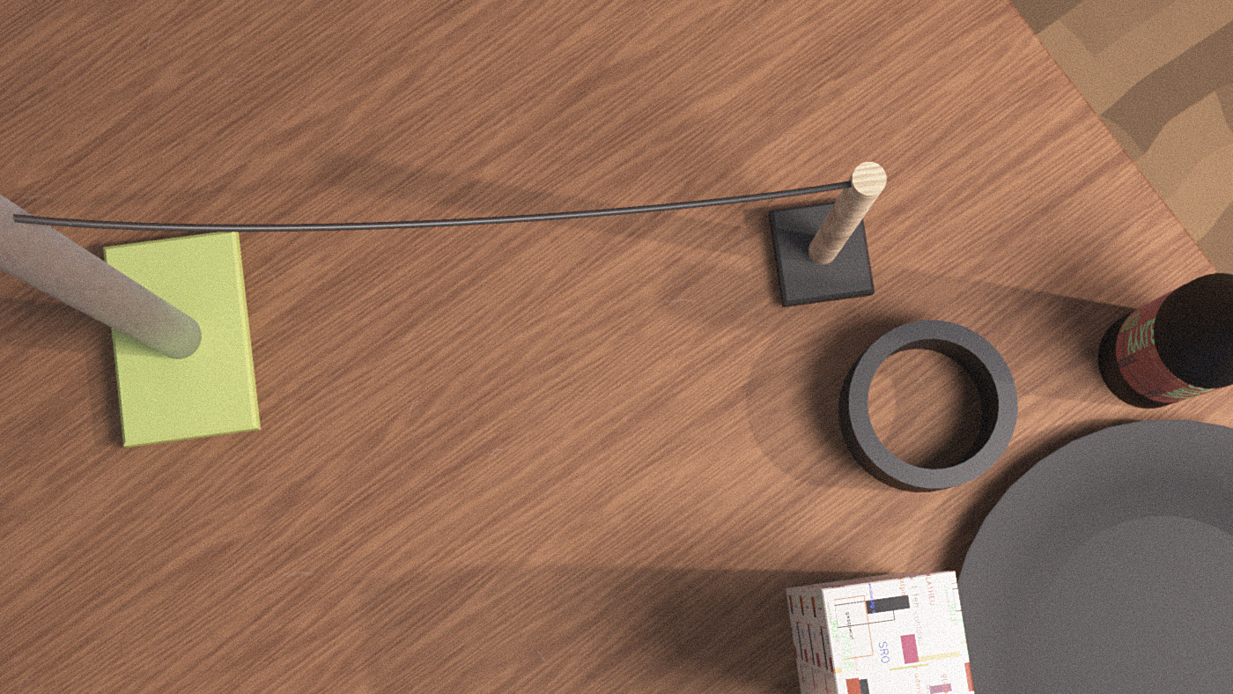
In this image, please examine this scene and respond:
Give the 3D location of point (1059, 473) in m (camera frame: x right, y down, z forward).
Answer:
(0.262, 0.075, 1.090)

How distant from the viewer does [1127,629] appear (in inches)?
43.08

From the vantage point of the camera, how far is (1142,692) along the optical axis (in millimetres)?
1089

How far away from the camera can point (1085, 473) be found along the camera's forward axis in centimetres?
109.3

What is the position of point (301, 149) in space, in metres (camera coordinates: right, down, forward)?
(-0.193, -0.121, 1.135)

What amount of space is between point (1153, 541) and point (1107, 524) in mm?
29

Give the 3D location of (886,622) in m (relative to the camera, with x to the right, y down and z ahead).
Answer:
(0.134, 0.137, 0.916)

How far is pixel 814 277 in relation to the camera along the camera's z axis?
111.1cm

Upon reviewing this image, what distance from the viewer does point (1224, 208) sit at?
208.1cm

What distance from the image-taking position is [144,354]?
1103 millimetres

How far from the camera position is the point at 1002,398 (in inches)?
42.09

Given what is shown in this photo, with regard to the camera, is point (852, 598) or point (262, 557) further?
point (262, 557)

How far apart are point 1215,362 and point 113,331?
630mm

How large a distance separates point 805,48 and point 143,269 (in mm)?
425

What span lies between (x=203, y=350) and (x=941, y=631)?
0.470 meters

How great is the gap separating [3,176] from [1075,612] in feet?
2.296

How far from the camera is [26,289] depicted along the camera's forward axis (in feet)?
3.683

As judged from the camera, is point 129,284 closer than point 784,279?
Yes

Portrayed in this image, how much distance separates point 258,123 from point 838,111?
1.173ft

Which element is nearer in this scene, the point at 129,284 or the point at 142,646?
the point at 129,284

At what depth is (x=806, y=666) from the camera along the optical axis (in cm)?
104.3
